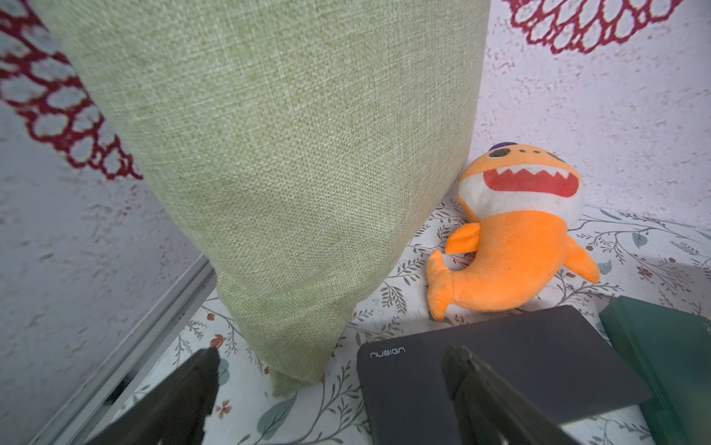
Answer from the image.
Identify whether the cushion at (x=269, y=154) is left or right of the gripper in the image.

It's left for the cushion at (x=269, y=154).

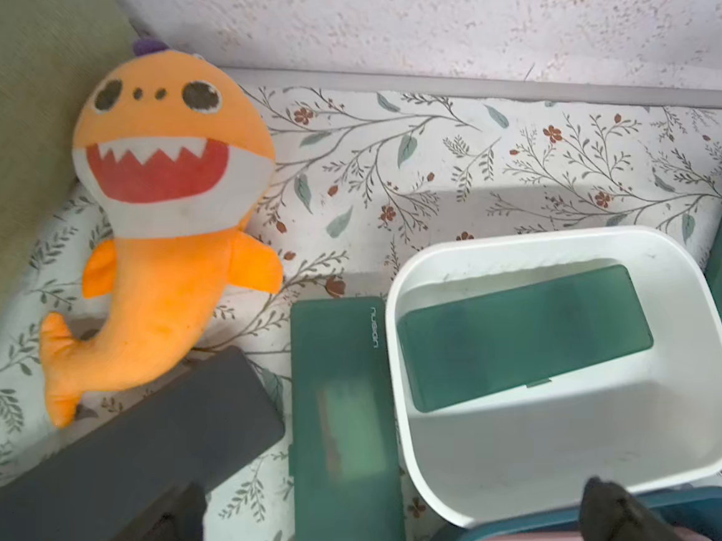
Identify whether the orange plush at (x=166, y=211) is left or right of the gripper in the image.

It's left for the orange plush at (x=166, y=211).

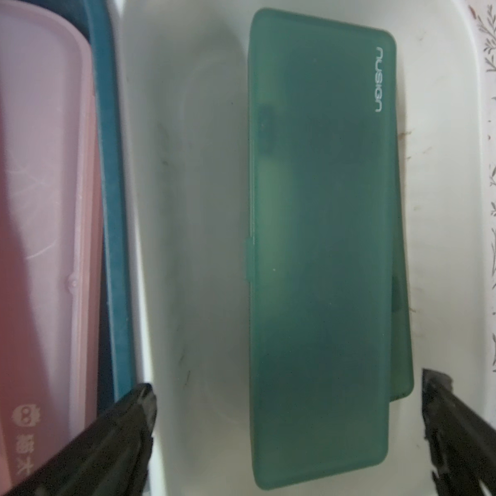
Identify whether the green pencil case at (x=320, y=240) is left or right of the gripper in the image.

It's right for the green pencil case at (x=320, y=240).

